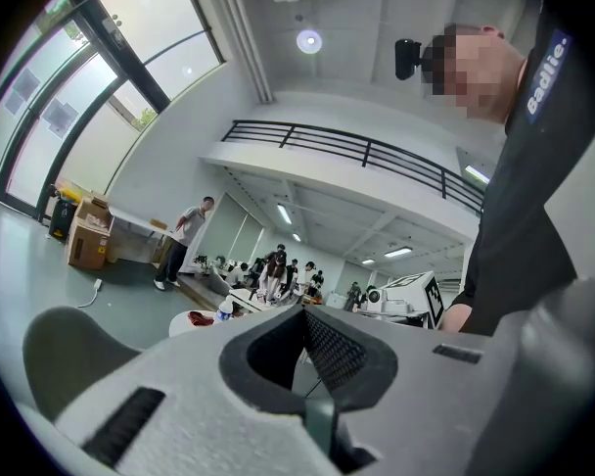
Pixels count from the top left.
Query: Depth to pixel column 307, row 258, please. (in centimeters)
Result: 498 centimeters
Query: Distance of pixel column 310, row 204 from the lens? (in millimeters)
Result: 3318 millimeters
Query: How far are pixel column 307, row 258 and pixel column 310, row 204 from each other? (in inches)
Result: 87 inches
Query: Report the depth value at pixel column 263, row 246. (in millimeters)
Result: 5189 millimeters
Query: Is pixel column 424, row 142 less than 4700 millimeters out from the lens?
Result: yes
